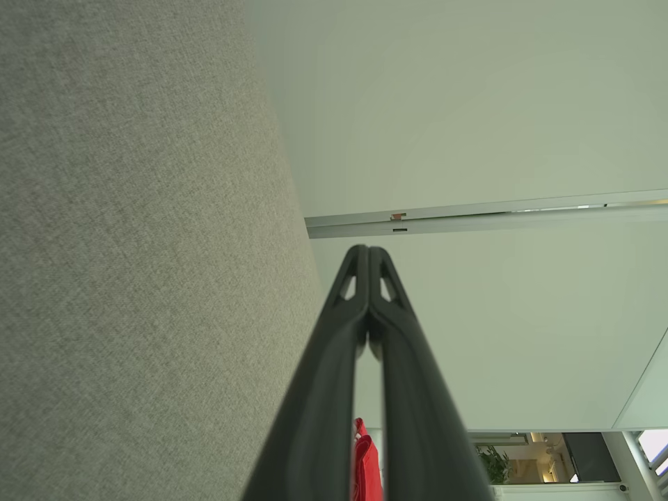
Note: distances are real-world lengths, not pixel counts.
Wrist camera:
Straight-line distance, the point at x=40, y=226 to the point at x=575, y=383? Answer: 1297 mm
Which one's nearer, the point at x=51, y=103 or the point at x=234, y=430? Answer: the point at x=51, y=103
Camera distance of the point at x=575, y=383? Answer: 1012 mm
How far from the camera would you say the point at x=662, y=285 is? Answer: 762 mm
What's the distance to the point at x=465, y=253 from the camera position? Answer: 801 mm
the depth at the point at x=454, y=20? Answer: 521 mm
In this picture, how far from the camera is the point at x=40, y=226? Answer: 128 mm
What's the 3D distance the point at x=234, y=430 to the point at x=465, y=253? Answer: 683 mm
